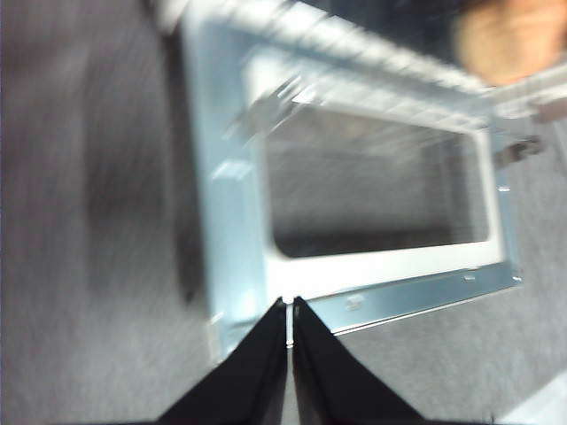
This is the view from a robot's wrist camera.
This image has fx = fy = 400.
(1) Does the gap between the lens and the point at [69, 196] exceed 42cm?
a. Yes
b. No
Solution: b
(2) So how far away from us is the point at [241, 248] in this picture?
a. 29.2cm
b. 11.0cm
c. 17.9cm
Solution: c
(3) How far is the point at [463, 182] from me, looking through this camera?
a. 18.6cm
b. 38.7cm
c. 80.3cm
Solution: b
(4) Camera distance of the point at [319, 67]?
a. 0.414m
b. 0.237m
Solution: b
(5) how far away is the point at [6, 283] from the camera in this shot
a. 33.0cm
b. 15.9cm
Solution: b
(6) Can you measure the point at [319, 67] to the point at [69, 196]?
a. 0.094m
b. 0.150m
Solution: b
